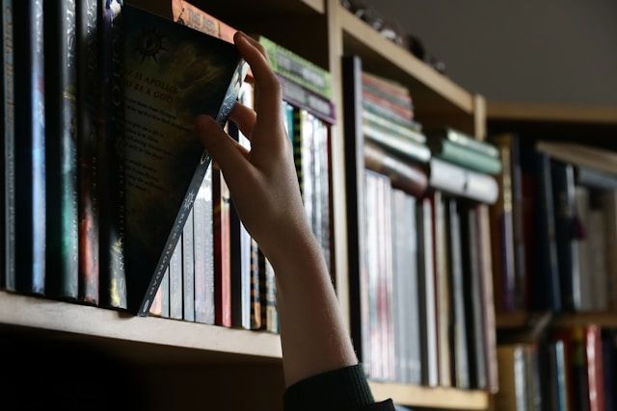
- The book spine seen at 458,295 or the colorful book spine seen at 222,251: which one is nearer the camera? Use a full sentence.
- Weighing the book spine seen at 458,295 against the colorful book spine seen at 222,251 for camera distance, the nearer is the colorful book spine.
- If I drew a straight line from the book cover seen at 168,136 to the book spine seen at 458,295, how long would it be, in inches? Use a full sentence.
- distance from the book cover seen at 168,136 to the book spine seen at 458,295 is roughly 28.7 inches
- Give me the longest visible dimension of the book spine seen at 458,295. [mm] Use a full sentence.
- From one end to the other, the book spine seen at 458,295 is roughly 203 millimetres.
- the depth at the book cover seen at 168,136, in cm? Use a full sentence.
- Seen from the camera, the book cover seen at 168,136 lies at a depth of 133.1 centimetres.
